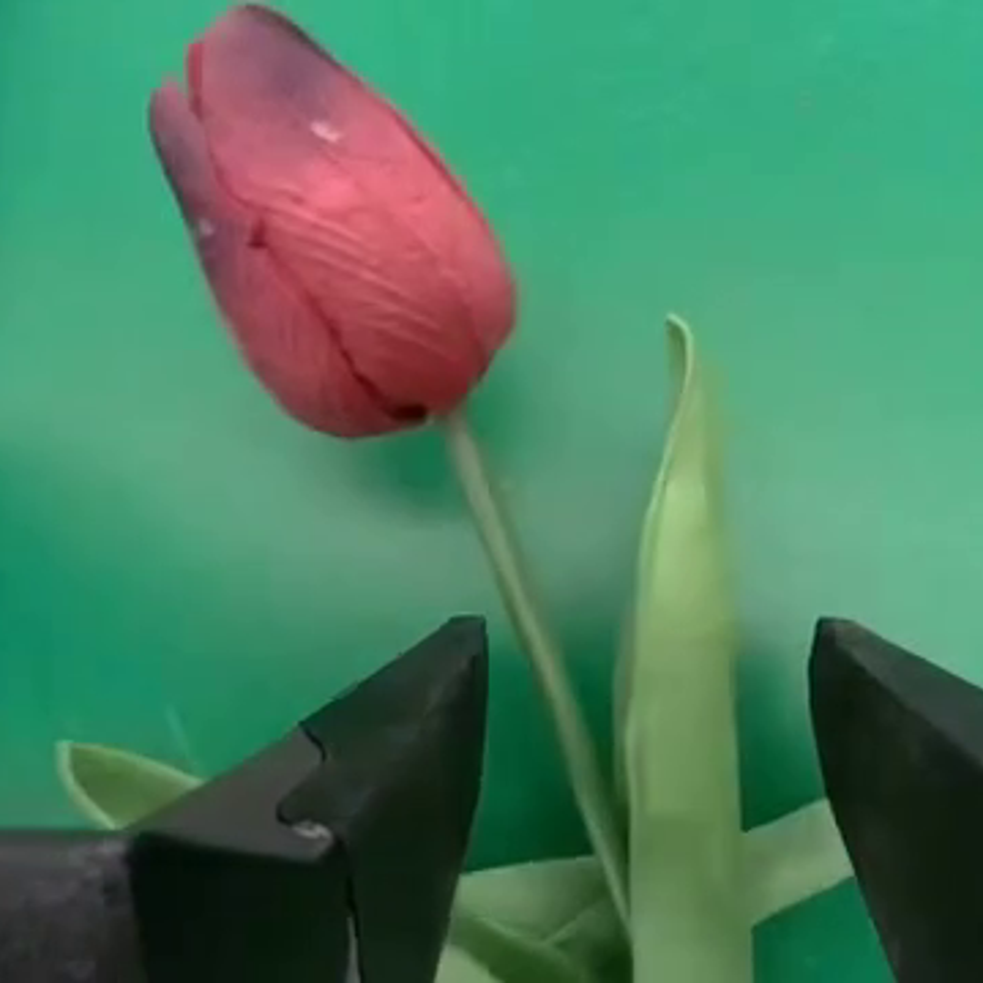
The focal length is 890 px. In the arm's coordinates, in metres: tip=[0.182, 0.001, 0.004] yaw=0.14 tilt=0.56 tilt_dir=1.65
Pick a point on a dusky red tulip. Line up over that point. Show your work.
Dusky red tulip: at (329, 260)
Spot straight below the gripper: (607, 657)
Gap right in the picture: about -0.033 m
Gap up in the picture: about 0.038 m
Picture right, in the arm's axes = (cos(yaw), sin(yaw)) = (cos(0.14), sin(0.14)) = (0.990, 0.140)
Picture up, in the arm's axes = (-sin(yaw), cos(yaw)) = (-0.140, 0.990)
Move = gap right * picture right + gap up * picture up = -0.033 * (0.990, 0.140) + 0.038 * (-0.140, 0.990) = (-0.038, 0.033) m
Target = tip + move = (0.182, 0.001) + (-0.038, 0.033) = (0.144, 0.034) m
Length of the move = sqrt((-0.038)^2 + 0.033^2) = 0.050 m
Already lined up (within 0.02 m)? 0.050 >= 0.02, so no
